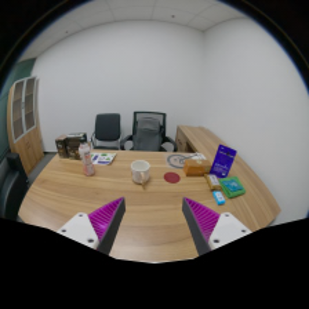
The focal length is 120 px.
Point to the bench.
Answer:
(138,207)

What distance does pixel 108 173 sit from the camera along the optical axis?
0.626 meters

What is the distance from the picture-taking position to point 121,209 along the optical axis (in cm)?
13.5

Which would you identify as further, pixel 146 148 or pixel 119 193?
pixel 146 148

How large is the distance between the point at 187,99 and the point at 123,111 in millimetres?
1010

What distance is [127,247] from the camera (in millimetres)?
298

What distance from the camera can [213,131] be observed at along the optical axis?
146.8 centimetres

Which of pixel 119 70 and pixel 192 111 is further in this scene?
pixel 192 111

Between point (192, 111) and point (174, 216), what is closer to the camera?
point (174, 216)

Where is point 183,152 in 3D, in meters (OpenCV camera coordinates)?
(0.322, -0.018, 1.298)

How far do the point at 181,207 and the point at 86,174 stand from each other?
50.7 cm

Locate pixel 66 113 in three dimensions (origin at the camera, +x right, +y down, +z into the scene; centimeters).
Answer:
(-153.1, -70.2, 159.2)

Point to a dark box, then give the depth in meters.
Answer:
[70, 144], 0.631 meters

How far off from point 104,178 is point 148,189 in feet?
0.785

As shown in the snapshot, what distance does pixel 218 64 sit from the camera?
1067mm

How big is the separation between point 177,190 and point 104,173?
1.315ft

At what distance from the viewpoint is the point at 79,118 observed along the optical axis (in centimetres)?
167.4

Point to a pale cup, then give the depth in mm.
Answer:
(140, 171), 531 mm

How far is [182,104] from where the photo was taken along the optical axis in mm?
1765

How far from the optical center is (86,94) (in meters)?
1.509
